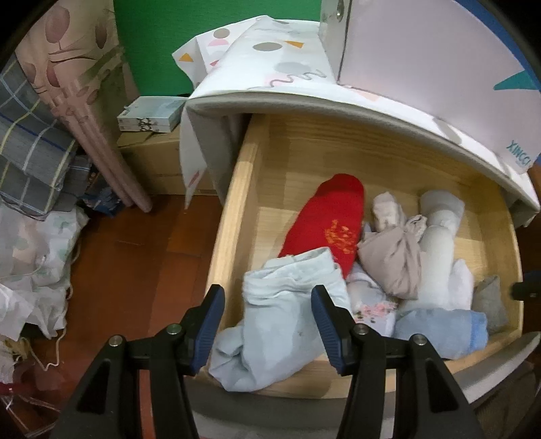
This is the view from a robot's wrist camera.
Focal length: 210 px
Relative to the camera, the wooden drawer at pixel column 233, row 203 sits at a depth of 15.3 cm.
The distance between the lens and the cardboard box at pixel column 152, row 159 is 45.2 cm.
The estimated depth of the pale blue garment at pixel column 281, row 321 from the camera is 11.0 cm.
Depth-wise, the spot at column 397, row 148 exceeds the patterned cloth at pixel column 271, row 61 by 11.1 cm.
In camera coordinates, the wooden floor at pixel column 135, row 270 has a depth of 52.5 cm.
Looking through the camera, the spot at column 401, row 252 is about 16.3 cm away.
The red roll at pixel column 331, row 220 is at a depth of 17.6 cm.
